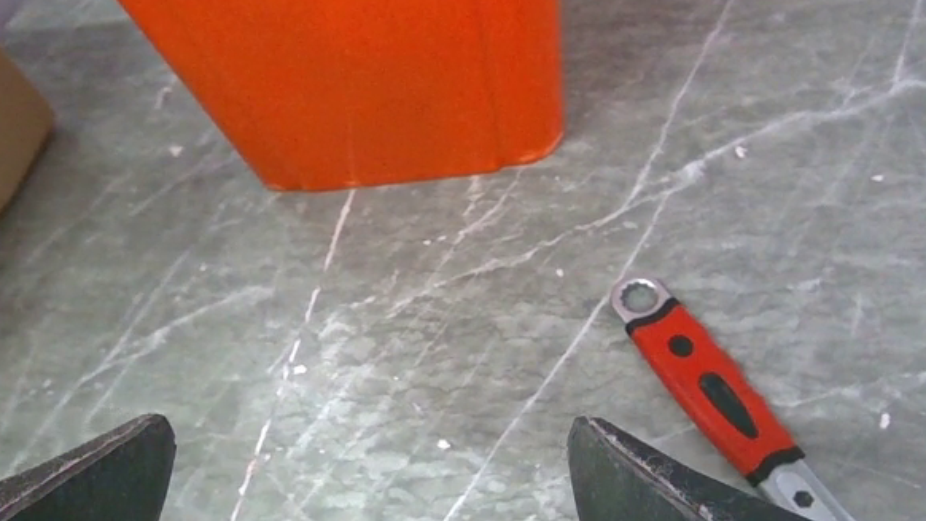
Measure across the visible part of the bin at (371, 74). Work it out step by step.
Actual size ≈ 23.6 cm
Opposite edges: (182, 78), (560, 78)
Size in the image = 560 - 182 = 378 px
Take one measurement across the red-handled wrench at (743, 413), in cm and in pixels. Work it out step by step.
Actual size ≈ 3.4 cm
Opposite edges: (711, 440), (763, 398)
Size in the image = √((763 - 711)² + (440 - 398)²) = 67 px
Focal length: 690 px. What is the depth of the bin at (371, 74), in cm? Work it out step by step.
Depth = focal length × actual size / size in the image = 690 × 23.6 / 378 = 43.1 cm
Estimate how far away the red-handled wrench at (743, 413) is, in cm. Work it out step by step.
Depth = focal length × actual size / size in the image = 690 × 3.4 / 67 = 35.0 cm
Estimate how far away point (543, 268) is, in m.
0.439
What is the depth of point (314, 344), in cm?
46.1
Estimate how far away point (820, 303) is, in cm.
38.0
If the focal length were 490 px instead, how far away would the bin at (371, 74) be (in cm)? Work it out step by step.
Depth = focal length × actual size / size in the image = 490 × 23.6 / 378 = 30.6 cm
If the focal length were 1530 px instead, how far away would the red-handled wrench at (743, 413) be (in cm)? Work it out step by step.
Depth = focal length × actual size / size in the image = 1530 × 3.4 / 67 = 77.6 cm
